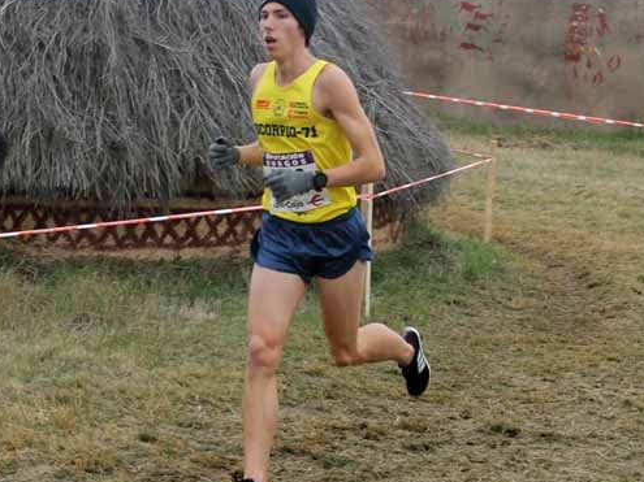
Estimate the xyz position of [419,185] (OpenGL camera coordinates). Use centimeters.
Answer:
(69, 40, -989)

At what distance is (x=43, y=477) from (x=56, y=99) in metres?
3.90

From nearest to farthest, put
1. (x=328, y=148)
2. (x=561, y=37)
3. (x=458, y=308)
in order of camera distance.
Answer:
(x=328, y=148) < (x=458, y=308) < (x=561, y=37)

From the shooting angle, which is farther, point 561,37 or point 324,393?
point 561,37

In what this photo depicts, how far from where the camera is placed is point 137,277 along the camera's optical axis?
28.7 feet

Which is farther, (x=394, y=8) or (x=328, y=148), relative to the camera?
(x=394, y=8)

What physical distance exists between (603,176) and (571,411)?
8.96 metres

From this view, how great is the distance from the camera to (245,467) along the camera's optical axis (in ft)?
16.2

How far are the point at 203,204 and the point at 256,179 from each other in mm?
387

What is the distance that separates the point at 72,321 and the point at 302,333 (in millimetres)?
1271

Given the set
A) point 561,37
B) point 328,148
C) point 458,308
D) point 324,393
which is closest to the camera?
point 328,148

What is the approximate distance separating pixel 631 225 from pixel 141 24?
496 cm

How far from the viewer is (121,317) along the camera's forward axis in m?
7.87

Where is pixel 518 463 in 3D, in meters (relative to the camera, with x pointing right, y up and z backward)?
(0.82, -0.93, -5.79)

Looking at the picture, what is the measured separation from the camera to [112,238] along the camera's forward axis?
8.99 metres

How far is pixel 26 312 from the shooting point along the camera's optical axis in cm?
773

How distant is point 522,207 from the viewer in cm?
1299

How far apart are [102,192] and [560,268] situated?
3542 mm

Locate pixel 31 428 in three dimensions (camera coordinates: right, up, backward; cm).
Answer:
(-120, -77, -582)

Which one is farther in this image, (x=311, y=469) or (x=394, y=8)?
(x=394, y=8)

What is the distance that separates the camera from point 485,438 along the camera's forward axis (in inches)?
243

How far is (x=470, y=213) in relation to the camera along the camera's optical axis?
1252cm

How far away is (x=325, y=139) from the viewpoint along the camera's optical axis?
16.7ft
